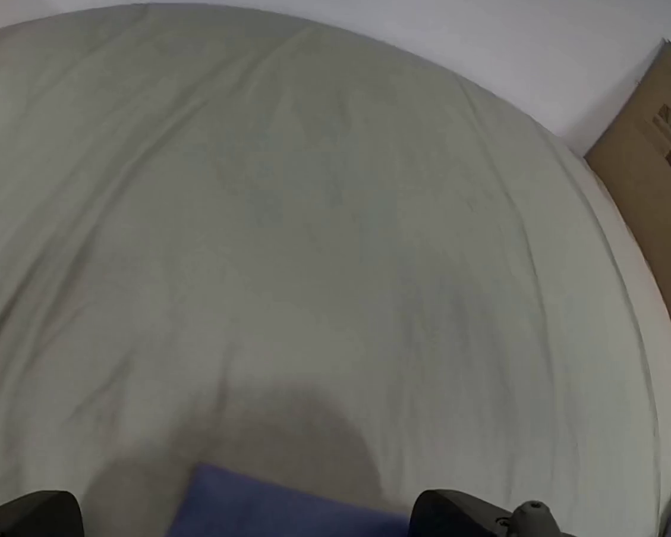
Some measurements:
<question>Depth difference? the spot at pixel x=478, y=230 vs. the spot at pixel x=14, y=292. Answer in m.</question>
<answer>0.139</answer>
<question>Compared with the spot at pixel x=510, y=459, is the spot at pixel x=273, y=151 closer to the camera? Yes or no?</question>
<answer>no</answer>
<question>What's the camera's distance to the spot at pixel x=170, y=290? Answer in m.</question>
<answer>0.123</answer>
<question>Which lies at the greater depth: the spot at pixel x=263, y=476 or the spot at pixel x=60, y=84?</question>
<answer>spot at pixel x=60, y=84</answer>
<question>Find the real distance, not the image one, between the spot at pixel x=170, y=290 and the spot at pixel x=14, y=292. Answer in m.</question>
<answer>0.071</answer>
